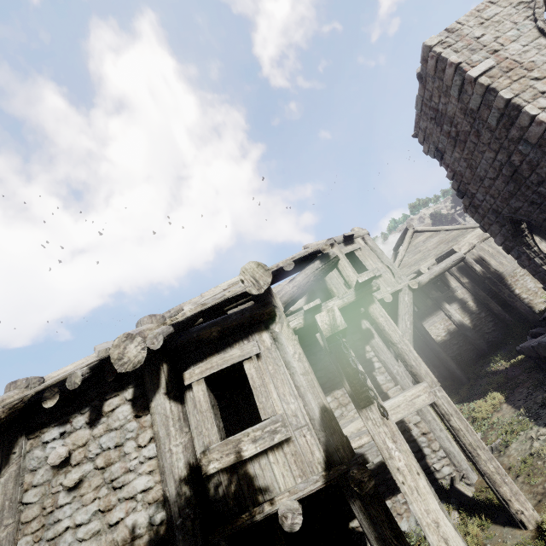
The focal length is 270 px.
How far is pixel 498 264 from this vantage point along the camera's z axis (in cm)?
1691

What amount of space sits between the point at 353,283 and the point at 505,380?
8.57 meters

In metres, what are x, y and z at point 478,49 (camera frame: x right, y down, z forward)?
(6.42, -7.01, 8.55)

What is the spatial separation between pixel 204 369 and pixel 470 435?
5.58 metres

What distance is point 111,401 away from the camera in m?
4.56

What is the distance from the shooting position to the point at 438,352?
45.1ft

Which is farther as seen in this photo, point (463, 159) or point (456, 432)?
point (463, 159)

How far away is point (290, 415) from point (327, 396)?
473 centimetres

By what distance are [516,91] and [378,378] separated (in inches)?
361

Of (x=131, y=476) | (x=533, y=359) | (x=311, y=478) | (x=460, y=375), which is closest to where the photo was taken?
(x=311, y=478)

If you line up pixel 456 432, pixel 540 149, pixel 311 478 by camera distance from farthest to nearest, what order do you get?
pixel 540 149 > pixel 456 432 > pixel 311 478

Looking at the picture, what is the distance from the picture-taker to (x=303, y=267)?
10.4 meters

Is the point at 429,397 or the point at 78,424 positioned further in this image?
the point at 429,397

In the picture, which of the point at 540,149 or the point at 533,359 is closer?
the point at 540,149

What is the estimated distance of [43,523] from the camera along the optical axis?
3881mm

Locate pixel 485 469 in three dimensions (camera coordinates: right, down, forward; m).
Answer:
(4.19, 3.87, 5.38)

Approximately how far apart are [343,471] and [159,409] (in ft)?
9.22

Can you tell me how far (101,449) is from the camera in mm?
4246

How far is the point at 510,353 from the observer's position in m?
13.0

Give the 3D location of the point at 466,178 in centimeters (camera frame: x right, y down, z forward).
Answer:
(806, -393, 1138)

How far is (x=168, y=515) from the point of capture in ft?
11.9

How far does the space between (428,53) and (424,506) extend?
12483mm

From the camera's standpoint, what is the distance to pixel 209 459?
156 inches
